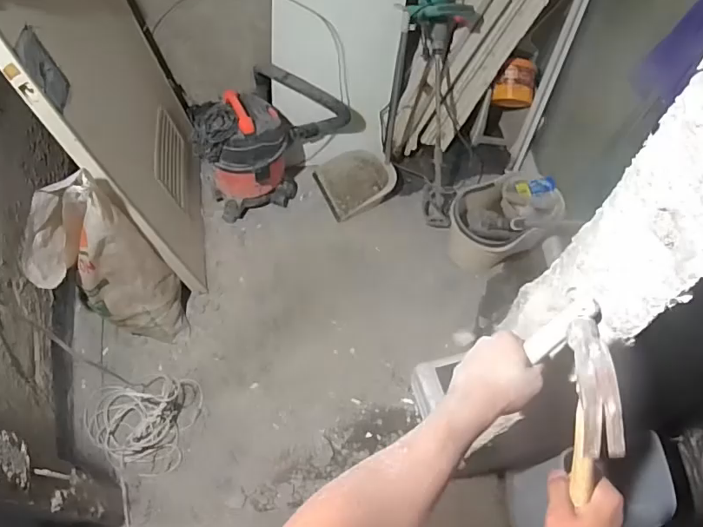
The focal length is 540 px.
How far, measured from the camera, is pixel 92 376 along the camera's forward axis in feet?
5.104

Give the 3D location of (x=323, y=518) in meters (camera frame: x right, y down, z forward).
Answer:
(-0.024, 0.186, 0.361)

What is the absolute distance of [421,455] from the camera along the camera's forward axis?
42.6 centimetres

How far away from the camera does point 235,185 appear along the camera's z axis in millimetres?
1820

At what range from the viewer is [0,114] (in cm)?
121.3

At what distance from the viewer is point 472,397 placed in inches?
18.93

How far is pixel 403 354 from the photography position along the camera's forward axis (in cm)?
166.3

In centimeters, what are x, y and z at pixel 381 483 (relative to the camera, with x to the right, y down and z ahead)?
(2.1, 17.2, 39.3)

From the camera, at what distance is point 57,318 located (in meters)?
1.545

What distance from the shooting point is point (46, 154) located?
1555 millimetres

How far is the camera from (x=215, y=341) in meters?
1.622

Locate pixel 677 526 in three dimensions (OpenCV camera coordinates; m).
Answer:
(1.030, 0.810, 1.309)
